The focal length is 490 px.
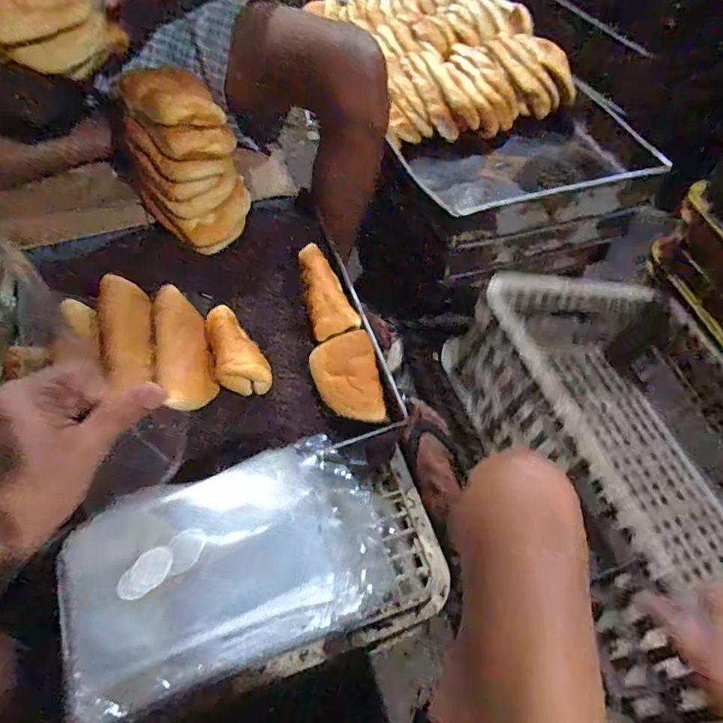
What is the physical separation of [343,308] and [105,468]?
12.61 inches

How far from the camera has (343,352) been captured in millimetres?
616

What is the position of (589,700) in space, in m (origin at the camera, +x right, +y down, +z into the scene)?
(0.155, 0.231, 0.335)

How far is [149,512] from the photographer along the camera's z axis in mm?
491

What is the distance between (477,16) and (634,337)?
0.674m

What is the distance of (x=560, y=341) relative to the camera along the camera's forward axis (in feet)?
2.490

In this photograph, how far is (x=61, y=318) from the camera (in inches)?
22.12

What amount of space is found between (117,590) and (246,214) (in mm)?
520

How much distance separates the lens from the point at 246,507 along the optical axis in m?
0.500

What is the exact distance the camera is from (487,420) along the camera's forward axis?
61.8cm

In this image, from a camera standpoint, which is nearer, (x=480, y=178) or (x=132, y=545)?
(x=132, y=545)

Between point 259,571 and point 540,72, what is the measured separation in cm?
91.4

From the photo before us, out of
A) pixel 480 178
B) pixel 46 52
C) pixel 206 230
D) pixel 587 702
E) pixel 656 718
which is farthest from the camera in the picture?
pixel 480 178

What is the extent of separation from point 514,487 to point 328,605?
0.218 m

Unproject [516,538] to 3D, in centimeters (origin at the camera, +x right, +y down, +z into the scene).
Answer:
(11.4, 13.0, 36.3)

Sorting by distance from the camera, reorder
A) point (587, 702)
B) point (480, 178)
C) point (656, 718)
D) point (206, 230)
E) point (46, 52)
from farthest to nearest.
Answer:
point (480, 178)
point (206, 230)
point (46, 52)
point (656, 718)
point (587, 702)

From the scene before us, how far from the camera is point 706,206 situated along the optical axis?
803mm

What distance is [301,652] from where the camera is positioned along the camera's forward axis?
1.658 feet

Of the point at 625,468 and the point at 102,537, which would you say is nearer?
the point at 102,537

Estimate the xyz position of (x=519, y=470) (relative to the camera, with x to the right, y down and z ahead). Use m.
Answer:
(0.120, 0.083, 0.375)

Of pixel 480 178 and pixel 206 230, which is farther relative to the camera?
pixel 480 178

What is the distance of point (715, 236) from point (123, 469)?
91.4 centimetres

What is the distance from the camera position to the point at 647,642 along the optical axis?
17.38 inches
